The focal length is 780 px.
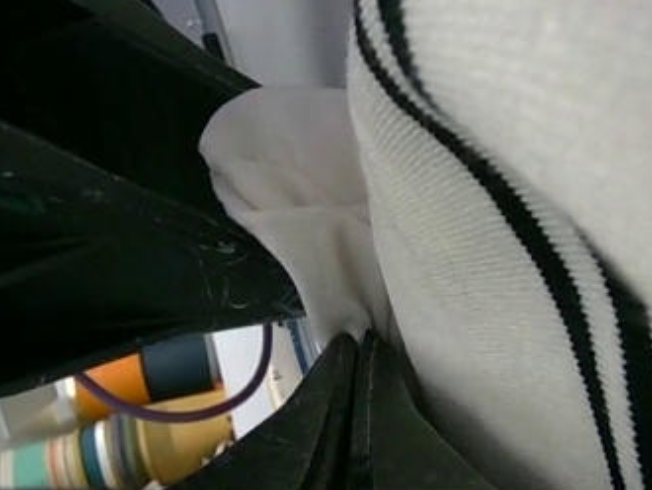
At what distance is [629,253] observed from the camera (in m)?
0.06

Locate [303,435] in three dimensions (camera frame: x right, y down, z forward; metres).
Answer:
(-0.003, 0.023, 0.094)

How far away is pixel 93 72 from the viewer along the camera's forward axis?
16.7 cm

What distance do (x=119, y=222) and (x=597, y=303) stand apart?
92 mm

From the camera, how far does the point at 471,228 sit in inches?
3.72

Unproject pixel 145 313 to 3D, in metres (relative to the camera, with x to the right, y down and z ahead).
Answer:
(-0.035, 0.013, 0.154)

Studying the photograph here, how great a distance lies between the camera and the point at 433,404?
0.13 m

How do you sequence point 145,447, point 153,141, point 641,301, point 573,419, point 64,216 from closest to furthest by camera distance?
point 641,301 < point 573,419 < point 64,216 < point 153,141 < point 145,447

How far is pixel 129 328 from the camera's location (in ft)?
0.51

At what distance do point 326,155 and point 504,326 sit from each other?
0.07m

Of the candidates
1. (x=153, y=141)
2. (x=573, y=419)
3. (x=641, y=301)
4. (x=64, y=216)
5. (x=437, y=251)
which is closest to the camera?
(x=641, y=301)

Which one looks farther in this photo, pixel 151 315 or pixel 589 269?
pixel 151 315

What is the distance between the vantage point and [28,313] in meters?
0.16

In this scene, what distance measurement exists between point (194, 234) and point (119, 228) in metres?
0.01

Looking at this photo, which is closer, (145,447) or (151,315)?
(151,315)

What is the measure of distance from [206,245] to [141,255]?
14 mm

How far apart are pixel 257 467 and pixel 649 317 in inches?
1.75

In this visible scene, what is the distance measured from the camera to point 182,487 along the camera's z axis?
0.08 metres

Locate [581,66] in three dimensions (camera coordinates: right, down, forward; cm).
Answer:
(2.1, -1.4, 6.1)

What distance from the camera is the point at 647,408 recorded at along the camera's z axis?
6.6 centimetres

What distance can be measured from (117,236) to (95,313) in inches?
0.95

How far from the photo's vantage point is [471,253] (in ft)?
0.32
